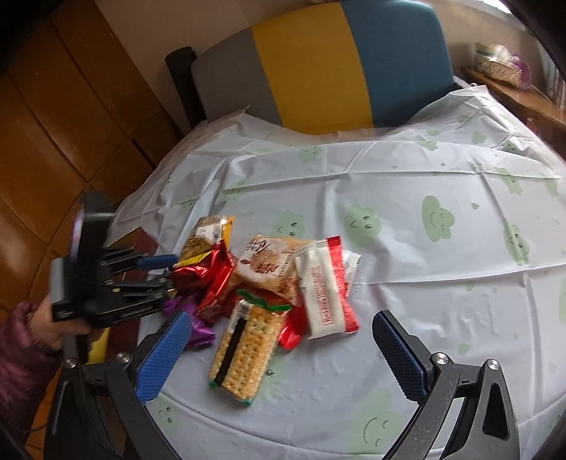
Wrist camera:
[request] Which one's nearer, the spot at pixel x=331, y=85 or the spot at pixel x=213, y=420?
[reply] the spot at pixel x=213, y=420
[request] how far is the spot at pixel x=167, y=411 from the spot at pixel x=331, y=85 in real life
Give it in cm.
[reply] 98 cm
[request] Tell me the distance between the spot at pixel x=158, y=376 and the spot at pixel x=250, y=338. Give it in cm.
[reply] 12 cm
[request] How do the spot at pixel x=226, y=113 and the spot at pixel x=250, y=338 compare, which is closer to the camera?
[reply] the spot at pixel x=250, y=338
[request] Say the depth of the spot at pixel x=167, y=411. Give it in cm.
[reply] 18 cm
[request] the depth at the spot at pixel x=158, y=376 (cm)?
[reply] 7 cm
